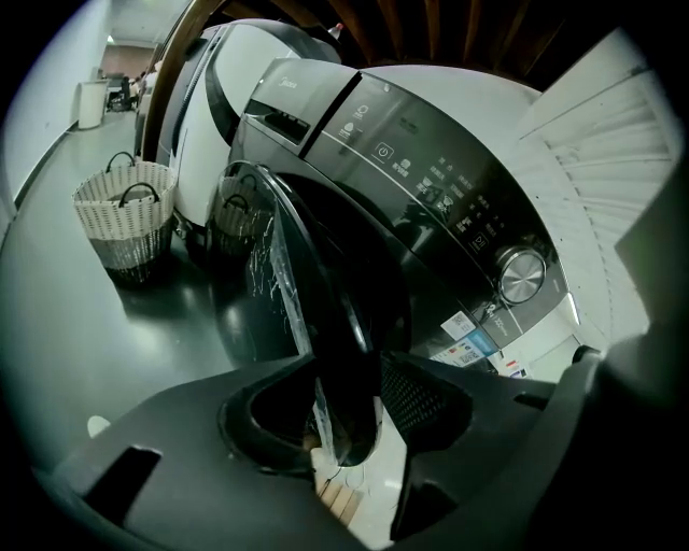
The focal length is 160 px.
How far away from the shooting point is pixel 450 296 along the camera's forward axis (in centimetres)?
17.1

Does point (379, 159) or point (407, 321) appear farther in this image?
point (407, 321)

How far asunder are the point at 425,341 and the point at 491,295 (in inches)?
4.17

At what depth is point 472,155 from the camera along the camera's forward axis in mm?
112

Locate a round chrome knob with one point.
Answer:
(523, 277)

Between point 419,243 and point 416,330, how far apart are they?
0.119 metres

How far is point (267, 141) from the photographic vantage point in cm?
18.9

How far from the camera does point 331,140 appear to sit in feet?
0.513

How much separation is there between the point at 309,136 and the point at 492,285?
0.917 feet

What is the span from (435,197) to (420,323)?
0.153 m

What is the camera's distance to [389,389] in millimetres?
81

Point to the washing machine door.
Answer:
(323, 311)

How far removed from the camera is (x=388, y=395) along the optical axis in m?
0.081

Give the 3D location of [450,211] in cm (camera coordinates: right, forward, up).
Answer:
(10.4, 14.0, 6.4)

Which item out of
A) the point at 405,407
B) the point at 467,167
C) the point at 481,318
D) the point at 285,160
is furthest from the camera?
the point at 285,160

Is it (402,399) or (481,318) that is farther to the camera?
(481,318)

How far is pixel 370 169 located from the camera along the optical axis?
6.06 inches

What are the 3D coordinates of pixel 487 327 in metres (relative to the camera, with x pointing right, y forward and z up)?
(0.184, 0.167, -0.069)

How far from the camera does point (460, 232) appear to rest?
0.143 m
